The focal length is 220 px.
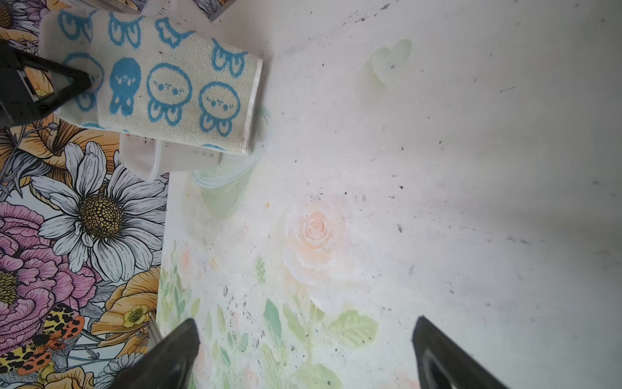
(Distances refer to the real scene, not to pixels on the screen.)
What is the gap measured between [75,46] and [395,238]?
16.31 inches

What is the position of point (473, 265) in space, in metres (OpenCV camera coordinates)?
(0.109, 0.036, 0.141)

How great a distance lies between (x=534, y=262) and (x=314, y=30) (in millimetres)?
275

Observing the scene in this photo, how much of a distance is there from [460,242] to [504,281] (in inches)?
1.15

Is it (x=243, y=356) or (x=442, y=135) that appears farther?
(x=243, y=356)

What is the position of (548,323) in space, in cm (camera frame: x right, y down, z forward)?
(13.2, 5.9, 11.8)

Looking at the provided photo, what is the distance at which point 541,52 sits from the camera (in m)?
0.12

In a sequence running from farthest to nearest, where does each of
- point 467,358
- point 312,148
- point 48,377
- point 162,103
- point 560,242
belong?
1. point 48,377
2. point 162,103
3. point 312,148
4. point 560,242
5. point 467,358

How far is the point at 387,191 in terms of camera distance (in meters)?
0.18

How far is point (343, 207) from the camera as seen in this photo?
8.25 inches

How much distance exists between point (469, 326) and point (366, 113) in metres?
0.17

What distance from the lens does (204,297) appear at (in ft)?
1.34

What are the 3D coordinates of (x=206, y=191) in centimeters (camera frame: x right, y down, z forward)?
(-19.3, -2.6, 42.4)

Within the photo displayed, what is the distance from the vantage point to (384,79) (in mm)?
187

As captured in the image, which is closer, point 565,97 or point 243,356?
point 565,97

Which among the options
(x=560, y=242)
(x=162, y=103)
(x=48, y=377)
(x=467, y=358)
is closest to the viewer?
(x=467, y=358)

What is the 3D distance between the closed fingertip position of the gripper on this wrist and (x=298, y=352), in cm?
17.9

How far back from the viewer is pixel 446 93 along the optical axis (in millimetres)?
155

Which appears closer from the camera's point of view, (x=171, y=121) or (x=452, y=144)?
(x=452, y=144)

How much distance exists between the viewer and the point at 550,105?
12.1 centimetres

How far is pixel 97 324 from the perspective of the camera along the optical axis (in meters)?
0.58

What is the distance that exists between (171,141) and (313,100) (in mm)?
199

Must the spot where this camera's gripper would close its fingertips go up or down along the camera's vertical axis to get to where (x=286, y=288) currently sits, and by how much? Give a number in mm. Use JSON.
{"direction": "down", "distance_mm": 41}

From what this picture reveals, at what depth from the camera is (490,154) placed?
0.450 ft

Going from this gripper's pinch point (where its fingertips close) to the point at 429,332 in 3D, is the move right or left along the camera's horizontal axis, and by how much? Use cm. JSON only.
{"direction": "right", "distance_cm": 4.7}

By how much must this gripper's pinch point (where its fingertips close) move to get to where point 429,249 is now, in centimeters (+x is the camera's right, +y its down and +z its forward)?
(9.1, -2.1, 6.4)

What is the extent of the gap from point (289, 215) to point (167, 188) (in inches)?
21.60
